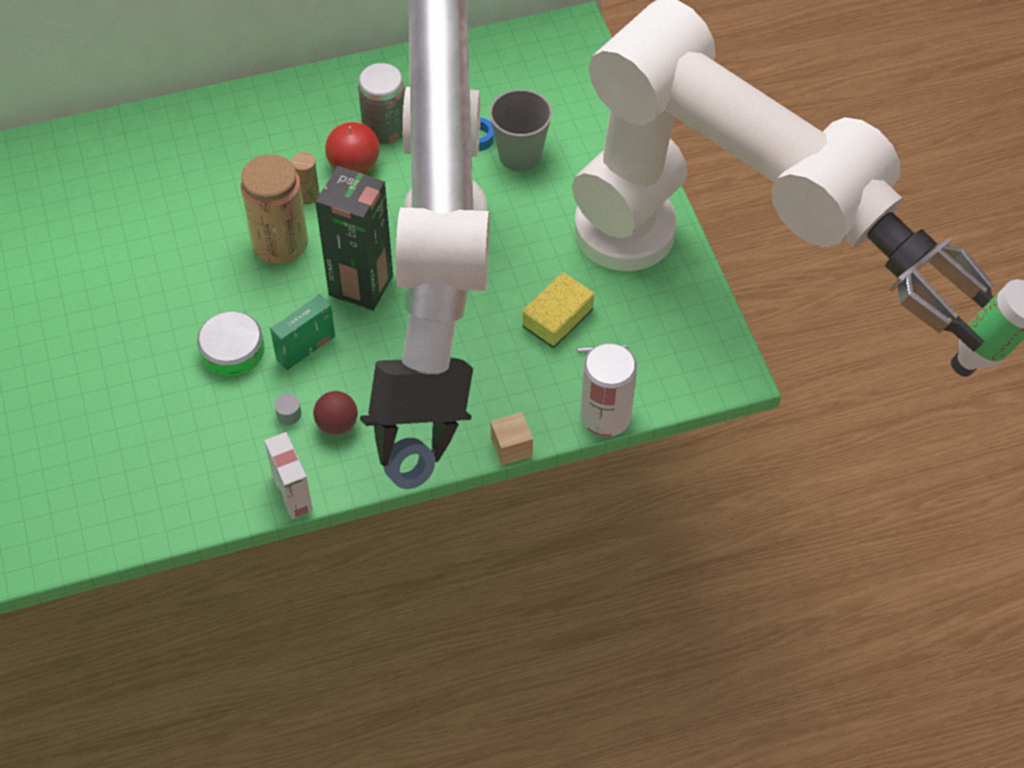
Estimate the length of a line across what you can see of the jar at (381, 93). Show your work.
Actual size: about 11.5 cm
Opposite edges: (381, 63), (381, 143)
Apparent size = 143 - 63 = 80 px
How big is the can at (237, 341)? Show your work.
Actual size: about 8.3 cm
Opposite edges: (199, 351), (262, 336)
Apparent size = sqrt((262 - 199)^2 + (351 - 336)^2) = 65 px
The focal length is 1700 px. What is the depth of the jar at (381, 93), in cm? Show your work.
Distance = focal length * actual size / apparent size = 1700 * 11.5 / 80 = 244.4 cm
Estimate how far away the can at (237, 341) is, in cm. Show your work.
Distance = focal length * actual size / apparent size = 1700 * 8.3 / 65 = 217.1 cm
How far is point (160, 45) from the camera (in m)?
2.413
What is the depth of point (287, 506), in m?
2.096
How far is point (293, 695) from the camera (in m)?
2.676
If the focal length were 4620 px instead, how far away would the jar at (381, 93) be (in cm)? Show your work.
Distance = focal length * actual size / apparent size = 4620 * 11.5 / 80 = 664.1 cm
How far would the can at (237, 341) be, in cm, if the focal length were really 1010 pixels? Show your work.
Distance = focal length * actual size / apparent size = 1010 * 8.3 / 65 = 129.0 cm
